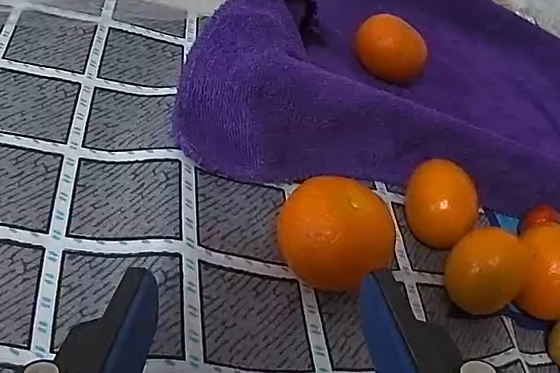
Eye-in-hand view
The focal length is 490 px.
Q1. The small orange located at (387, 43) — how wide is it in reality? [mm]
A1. That'd be about 40 millimeters.

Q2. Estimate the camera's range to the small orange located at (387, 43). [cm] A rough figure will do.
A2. Its depth is about 24 centimeters.

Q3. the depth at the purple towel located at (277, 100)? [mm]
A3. Looks like 173 millimeters.

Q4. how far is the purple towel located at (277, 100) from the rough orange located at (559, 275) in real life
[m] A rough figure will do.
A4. It comes to 0.13 meters.

